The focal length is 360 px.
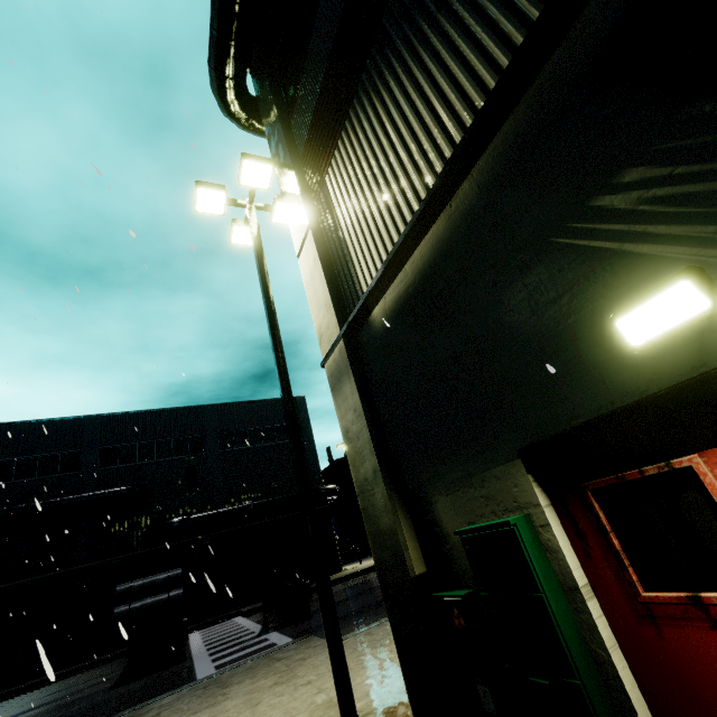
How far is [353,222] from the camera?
5.63 meters

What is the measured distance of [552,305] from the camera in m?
2.78

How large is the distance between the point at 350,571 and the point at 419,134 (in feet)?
91.6

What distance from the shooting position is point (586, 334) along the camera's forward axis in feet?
8.41

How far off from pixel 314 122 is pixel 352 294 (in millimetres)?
3762

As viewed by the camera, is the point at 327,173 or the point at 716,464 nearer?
the point at 716,464

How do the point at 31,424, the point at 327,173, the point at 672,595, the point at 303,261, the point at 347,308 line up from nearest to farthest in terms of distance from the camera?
1. the point at 672,595
2. the point at 347,308
3. the point at 327,173
4. the point at 303,261
5. the point at 31,424

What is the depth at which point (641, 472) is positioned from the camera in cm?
238

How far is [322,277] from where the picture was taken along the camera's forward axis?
6297mm

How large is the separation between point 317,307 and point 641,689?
5.84m

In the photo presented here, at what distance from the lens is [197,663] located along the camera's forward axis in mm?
12312

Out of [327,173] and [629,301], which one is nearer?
[629,301]

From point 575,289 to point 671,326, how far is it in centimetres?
71

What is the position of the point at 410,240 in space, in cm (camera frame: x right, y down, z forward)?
(59, -135, 409)

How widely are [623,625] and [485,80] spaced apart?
4.53 meters

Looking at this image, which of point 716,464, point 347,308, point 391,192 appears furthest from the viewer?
point 347,308

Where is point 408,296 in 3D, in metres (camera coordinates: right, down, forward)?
(0.62, -0.77, 4.43)

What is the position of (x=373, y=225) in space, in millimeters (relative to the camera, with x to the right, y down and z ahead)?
(215, -1888, 5098)

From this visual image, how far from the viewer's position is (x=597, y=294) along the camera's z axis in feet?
8.16

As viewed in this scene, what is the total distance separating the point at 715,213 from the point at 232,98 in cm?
1137

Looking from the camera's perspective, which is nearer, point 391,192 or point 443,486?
point 443,486

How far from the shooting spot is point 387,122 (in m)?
4.70

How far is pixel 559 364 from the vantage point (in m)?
2.75
